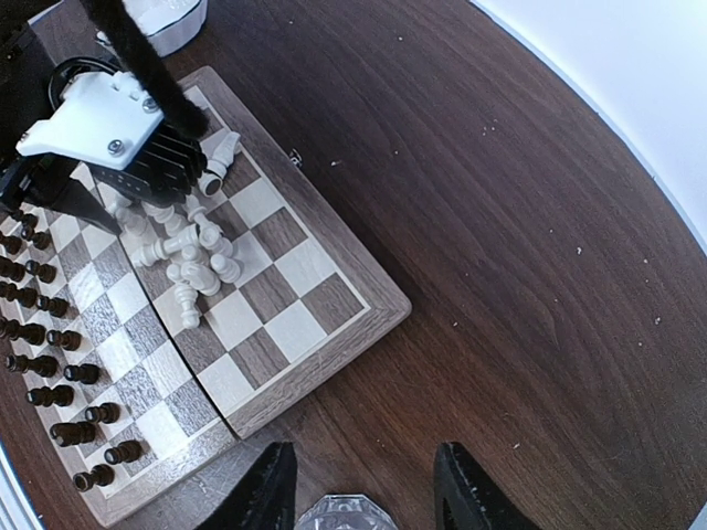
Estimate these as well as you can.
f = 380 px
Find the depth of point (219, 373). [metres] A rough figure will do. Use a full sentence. From the lens, point (219, 373) is about 0.22m away.
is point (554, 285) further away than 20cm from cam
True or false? true
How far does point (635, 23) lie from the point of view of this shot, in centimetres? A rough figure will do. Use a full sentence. The range from the camera to point (635, 23) is 26cm.
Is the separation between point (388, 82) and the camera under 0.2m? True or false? false
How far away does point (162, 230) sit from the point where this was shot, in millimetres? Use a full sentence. In camera coordinates, point (162, 230) has a depth of 251mm.
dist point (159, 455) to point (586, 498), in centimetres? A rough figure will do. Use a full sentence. The Euclidean distance from point (159, 455) to point (586, 498) measures 33cm.
